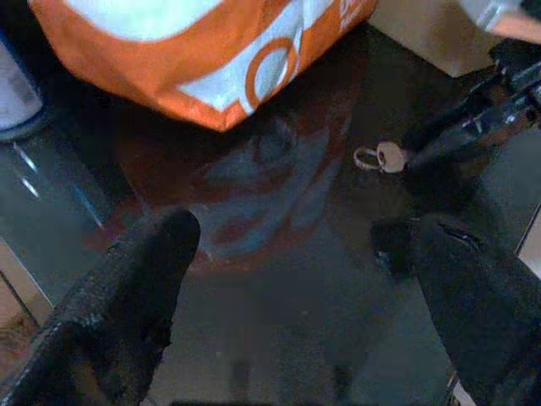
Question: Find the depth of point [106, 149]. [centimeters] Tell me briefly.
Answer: I'd say 28.1 cm.

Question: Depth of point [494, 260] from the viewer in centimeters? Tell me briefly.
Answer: 7.1 cm from the camera.

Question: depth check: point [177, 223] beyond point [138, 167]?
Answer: nope

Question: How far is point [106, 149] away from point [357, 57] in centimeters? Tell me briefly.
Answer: The distance is about 24.8 cm.

